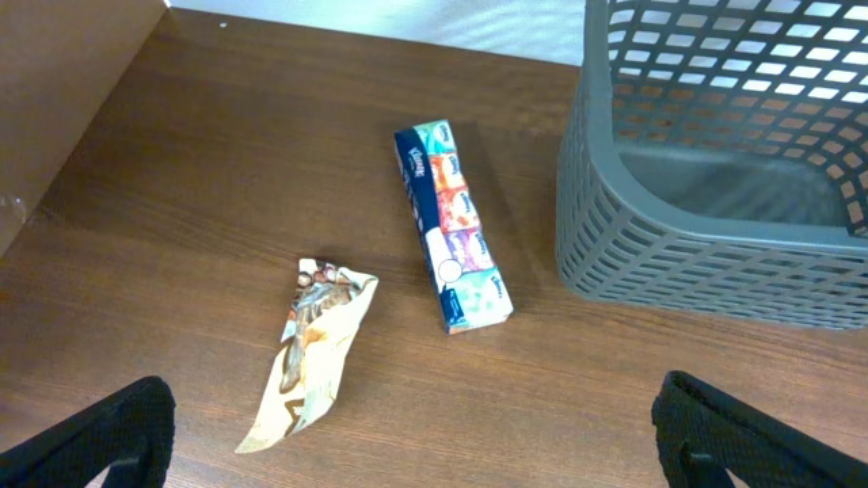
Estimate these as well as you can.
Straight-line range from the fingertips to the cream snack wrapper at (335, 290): 399 mm.
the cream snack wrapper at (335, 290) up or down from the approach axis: Down.
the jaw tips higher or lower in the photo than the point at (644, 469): Higher.
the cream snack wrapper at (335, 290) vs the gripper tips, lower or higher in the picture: Higher.
